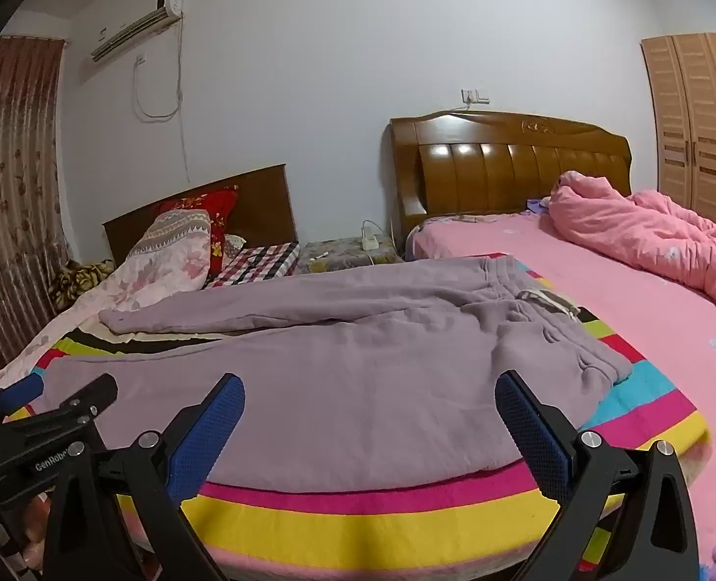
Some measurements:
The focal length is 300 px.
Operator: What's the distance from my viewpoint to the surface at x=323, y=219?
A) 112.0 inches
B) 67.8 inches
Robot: B
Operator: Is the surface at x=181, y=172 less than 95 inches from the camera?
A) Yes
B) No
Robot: A
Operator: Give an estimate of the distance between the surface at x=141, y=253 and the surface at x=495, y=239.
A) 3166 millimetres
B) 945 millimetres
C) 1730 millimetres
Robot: C
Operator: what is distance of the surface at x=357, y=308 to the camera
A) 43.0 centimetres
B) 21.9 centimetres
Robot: A
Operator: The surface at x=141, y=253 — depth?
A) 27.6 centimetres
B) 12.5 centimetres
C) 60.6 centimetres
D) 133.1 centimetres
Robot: D
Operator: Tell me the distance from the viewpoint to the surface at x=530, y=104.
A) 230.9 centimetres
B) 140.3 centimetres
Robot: B
